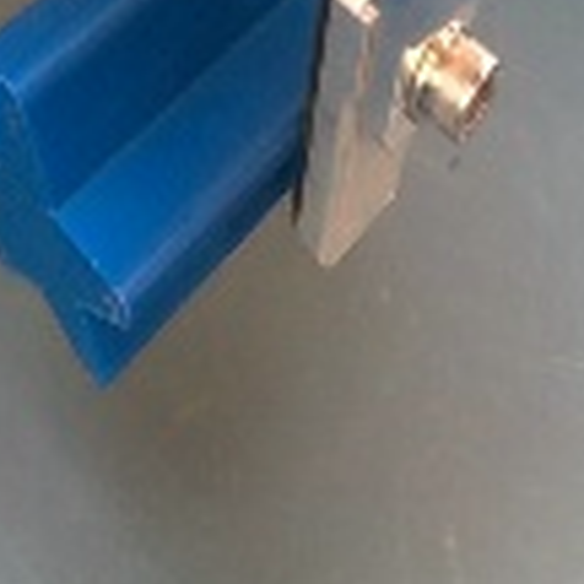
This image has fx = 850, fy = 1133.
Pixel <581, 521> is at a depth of 21.3 centimeters.
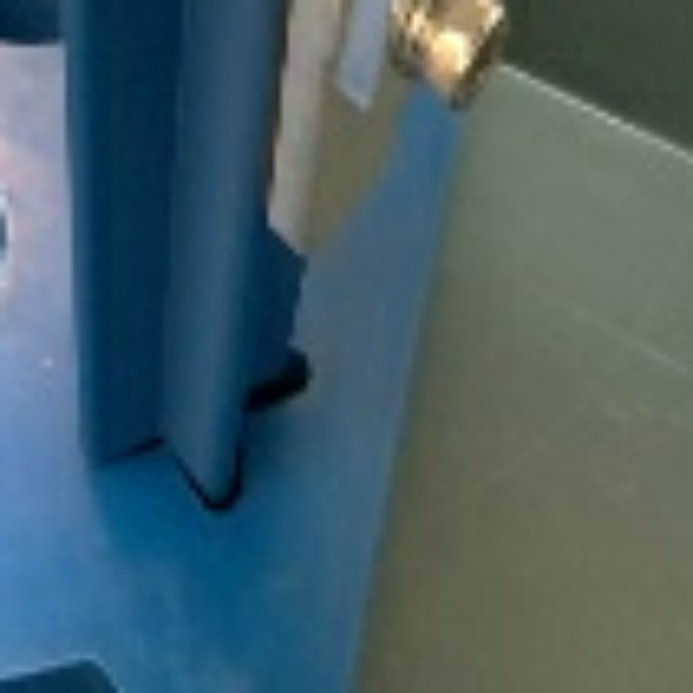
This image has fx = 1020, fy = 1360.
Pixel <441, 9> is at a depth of 10.6 centimeters.
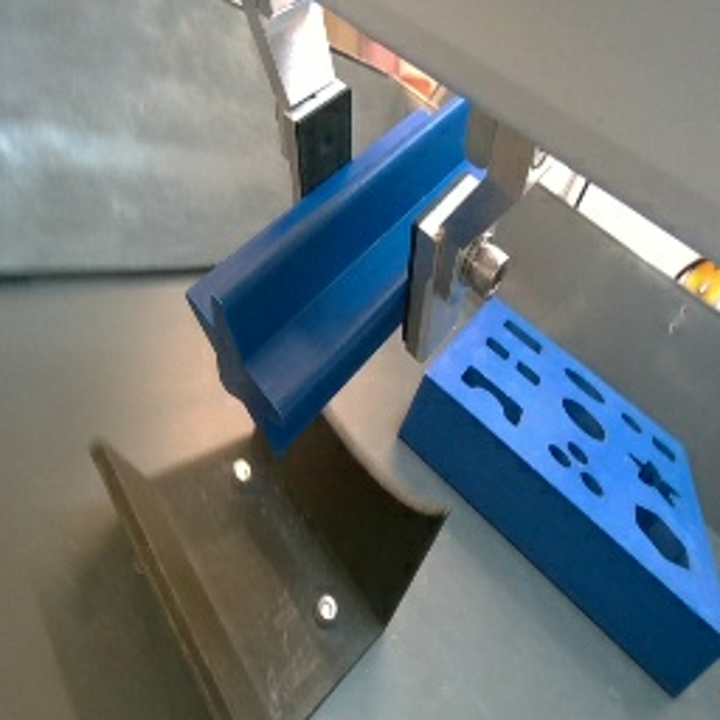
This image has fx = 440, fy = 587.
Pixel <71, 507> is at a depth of 21.0 centimeters.
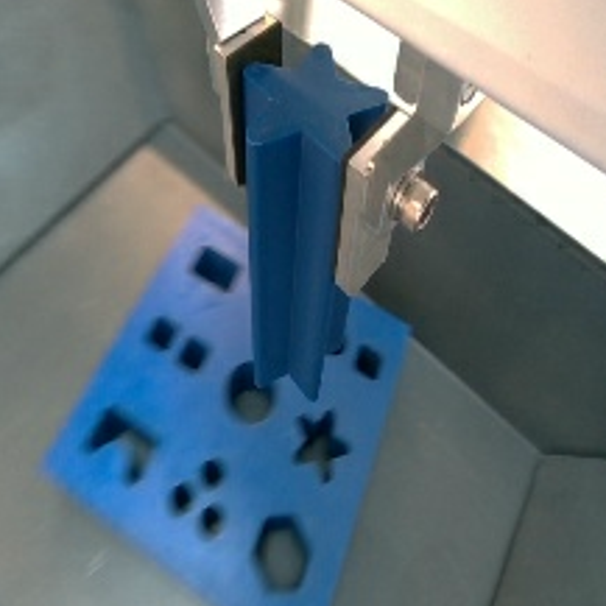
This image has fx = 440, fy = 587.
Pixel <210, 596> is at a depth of 30.6 centimeters.
